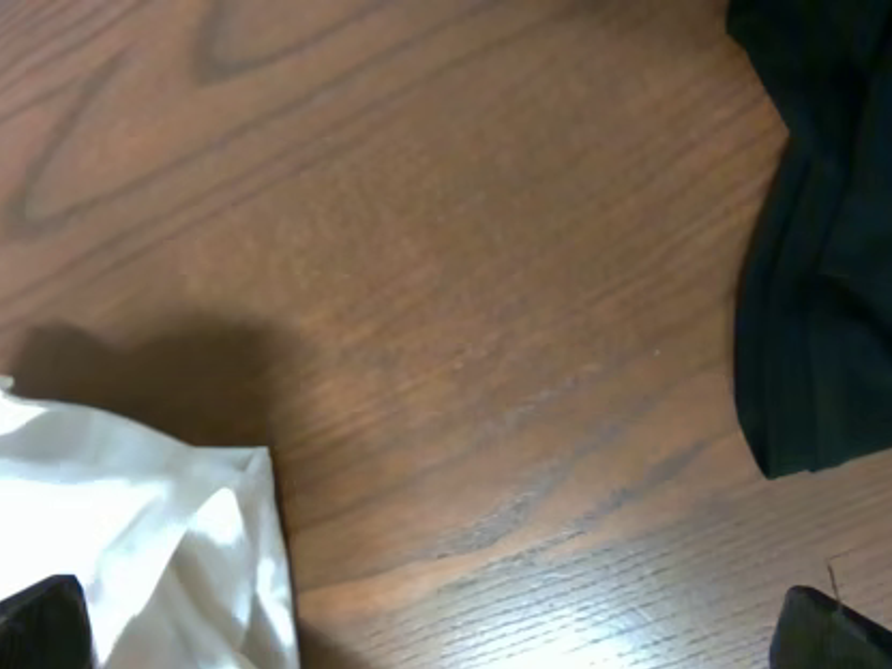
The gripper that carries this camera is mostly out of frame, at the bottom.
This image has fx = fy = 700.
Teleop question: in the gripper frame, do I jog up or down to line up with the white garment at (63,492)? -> down
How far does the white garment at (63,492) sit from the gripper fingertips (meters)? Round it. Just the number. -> 0.25
